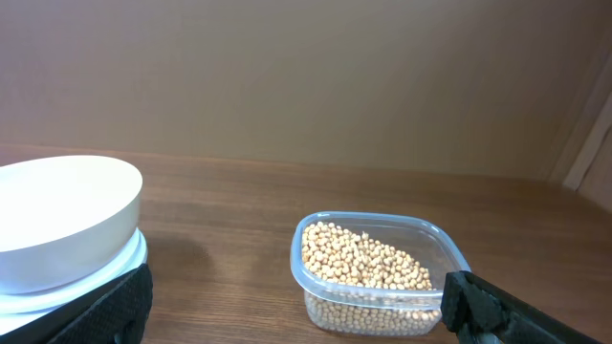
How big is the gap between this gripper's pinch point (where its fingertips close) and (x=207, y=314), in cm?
24.6

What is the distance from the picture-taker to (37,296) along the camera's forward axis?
253 mm

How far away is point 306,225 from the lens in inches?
12.70

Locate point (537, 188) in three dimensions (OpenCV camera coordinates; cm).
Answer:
(46.8, 3.4, 61.1)

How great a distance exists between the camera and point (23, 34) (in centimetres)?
53.6

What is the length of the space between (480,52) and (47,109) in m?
0.82

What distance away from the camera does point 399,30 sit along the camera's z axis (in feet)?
1.73

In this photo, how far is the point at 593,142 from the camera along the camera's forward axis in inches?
23.30

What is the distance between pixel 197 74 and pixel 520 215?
0.61 m

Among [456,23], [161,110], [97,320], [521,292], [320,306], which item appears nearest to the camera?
[97,320]

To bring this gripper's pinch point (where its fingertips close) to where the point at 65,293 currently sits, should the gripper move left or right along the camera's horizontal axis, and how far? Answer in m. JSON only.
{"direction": "left", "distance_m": 0.203}

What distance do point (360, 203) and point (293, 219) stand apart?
123 millimetres

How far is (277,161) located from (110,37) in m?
0.37

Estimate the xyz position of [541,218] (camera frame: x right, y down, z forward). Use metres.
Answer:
(0.395, 0.078, 0.508)

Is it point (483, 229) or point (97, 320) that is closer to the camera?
point (97, 320)

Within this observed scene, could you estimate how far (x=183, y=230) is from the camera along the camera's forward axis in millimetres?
413

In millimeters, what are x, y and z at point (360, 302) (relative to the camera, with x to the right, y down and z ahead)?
(45, 102, 241)

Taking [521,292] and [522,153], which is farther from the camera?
[522,153]

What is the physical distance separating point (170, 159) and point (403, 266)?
0.48 metres

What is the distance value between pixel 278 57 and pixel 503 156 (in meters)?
0.49

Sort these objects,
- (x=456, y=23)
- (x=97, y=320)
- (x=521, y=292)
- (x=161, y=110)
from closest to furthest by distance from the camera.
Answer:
(x=97, y=320) < (x=521, y=292) < (x=456, y=23) < (x=161, y=110)

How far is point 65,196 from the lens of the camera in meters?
0.35

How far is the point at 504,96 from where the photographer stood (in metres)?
0.58

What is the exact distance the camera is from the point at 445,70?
0.56m

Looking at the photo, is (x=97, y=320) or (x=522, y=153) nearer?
(x=97, y=320)

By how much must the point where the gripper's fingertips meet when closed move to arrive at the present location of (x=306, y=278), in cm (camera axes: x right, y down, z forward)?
(0.3, 5.3, 15.9)

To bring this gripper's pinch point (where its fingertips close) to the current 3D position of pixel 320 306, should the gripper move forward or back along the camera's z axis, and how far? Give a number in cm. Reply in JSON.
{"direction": "forward", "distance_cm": 17.2}
